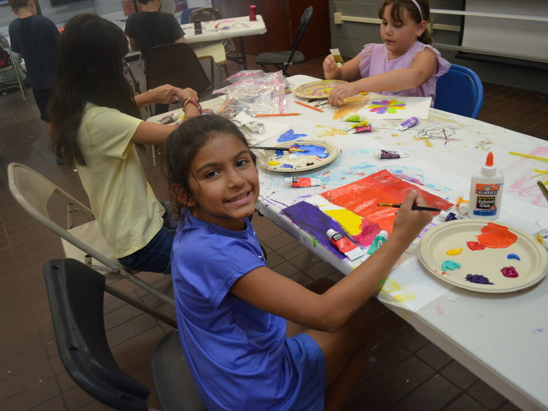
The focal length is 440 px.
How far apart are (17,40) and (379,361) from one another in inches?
157

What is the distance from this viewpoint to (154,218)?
5.81 feet

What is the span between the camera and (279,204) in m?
1.40

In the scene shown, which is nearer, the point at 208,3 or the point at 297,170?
the point at 297,170

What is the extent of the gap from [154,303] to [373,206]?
1.55m

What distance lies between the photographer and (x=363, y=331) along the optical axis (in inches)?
49.6

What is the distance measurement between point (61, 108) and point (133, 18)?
2801 mm

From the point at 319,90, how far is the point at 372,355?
134 centimetres

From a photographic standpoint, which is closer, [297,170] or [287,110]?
[297,170]

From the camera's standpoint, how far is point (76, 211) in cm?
199

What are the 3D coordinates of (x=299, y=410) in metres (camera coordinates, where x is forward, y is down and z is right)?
(1.10, 0.51, 0.06)

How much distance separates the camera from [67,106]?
1.59m

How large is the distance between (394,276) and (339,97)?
49.8 inches

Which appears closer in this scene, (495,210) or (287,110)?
(495,210)

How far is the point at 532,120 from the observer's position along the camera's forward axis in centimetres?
386

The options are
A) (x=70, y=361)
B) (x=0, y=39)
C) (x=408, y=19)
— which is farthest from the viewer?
(x=0, y=39)

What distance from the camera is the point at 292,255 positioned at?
2.64 metres

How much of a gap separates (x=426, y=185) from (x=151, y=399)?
4.57 feet

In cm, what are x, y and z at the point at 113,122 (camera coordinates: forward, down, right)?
(160, -30, -59)

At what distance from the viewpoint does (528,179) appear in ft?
4.46

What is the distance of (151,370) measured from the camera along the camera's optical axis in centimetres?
124

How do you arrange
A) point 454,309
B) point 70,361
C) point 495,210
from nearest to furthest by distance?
point 70,361 → point 454,309 → point 495,210

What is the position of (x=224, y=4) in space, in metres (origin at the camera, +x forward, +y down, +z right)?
(8.03, -3.66, -0.89)
